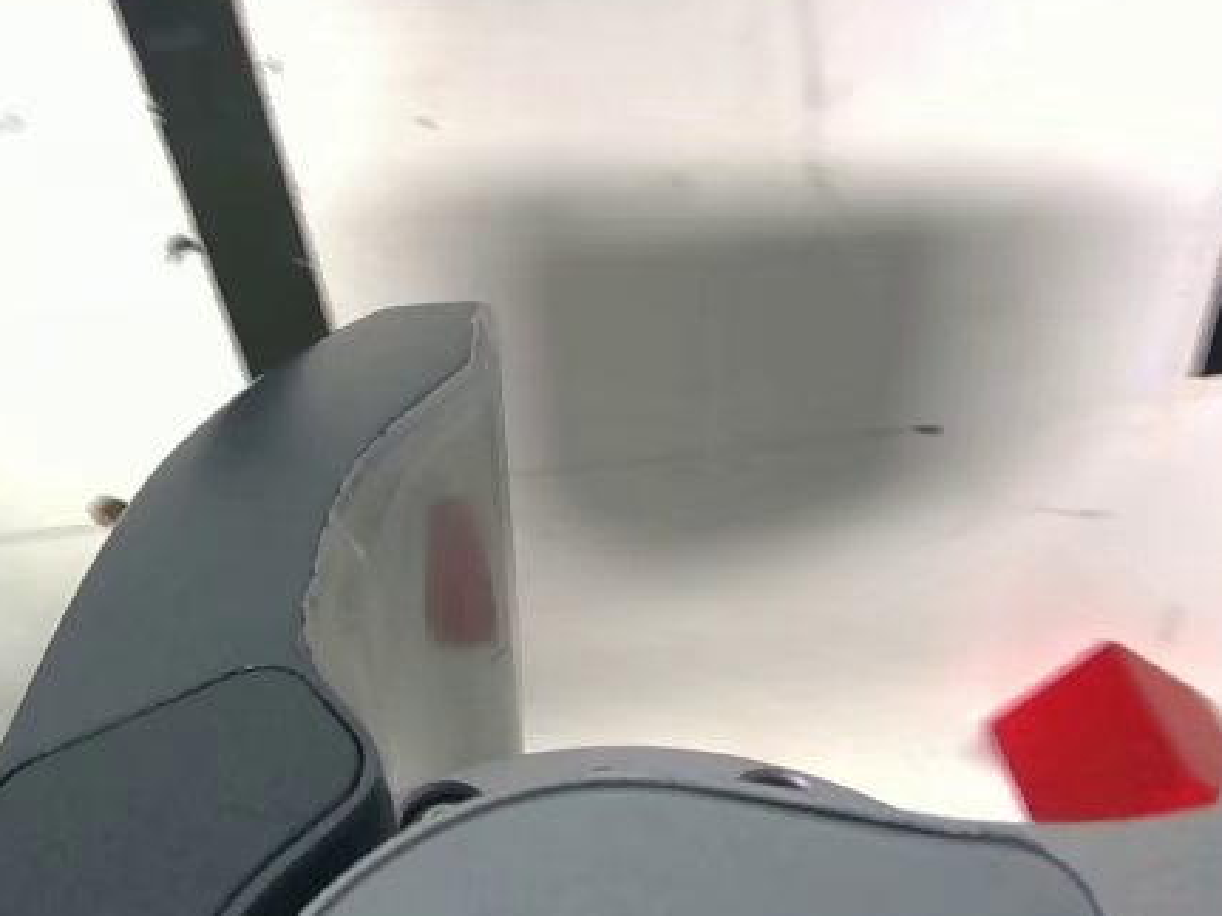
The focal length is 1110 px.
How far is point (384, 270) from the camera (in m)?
0.208
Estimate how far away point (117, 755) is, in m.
0.072
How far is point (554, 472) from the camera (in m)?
0.238
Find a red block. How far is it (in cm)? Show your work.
Location: (1112, 733)
Edges: (1025, 806), (1203, 694)
Span in pixels = √((1203 − 1025)² + (806 − 694)²) = 210 px
Actual span ≈ 5.3 cm
Depth = focal length × actual span ÷ span in pixels = 1110 × 5.3 ÷ 210 = 28.0 cm
